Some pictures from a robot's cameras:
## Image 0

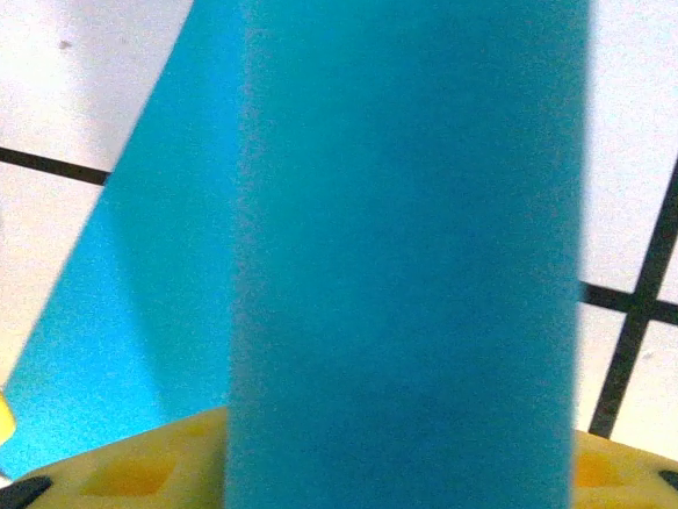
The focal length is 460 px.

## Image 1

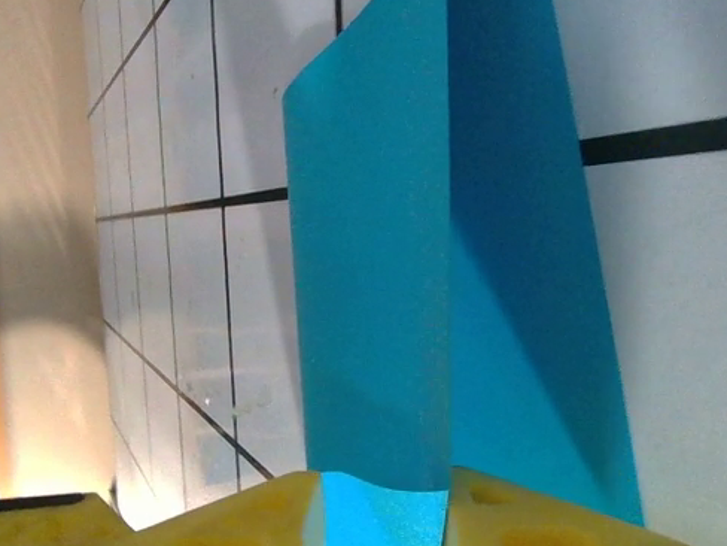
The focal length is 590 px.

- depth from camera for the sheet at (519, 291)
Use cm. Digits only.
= 10.3
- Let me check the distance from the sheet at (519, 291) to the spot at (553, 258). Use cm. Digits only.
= 1.0
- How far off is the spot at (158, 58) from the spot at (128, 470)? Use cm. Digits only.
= 38.4
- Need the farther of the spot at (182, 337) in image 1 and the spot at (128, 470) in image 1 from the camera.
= spot at (128, 470) in image 1
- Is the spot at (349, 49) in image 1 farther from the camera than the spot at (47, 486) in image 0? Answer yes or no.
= yes
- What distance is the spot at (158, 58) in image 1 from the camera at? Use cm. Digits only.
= 30.7
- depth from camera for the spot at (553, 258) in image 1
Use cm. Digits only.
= 9.6
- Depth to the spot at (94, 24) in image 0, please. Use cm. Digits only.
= 11.3
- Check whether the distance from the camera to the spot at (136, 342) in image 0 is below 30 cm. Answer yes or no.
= yes
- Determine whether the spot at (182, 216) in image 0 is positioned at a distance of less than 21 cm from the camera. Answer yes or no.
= yes
